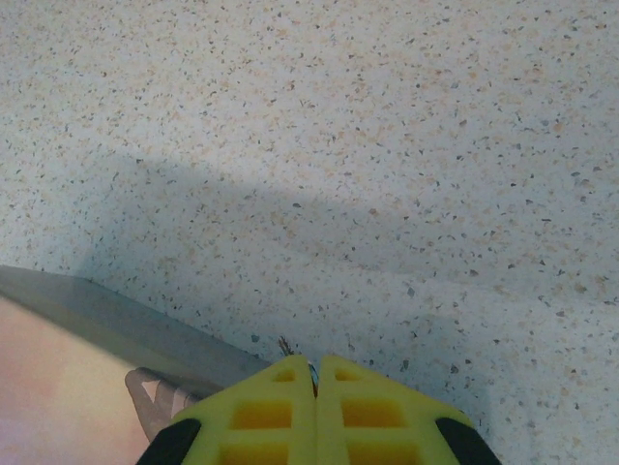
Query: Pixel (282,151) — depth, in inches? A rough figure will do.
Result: 8 in
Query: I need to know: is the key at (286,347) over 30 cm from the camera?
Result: No
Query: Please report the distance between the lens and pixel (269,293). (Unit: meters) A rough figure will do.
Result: 0.19 m
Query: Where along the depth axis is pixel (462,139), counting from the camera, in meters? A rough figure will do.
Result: 0.18 m
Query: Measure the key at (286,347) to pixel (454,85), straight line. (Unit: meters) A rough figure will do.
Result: 0.15 m
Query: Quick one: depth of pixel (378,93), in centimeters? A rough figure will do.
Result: 20 cm
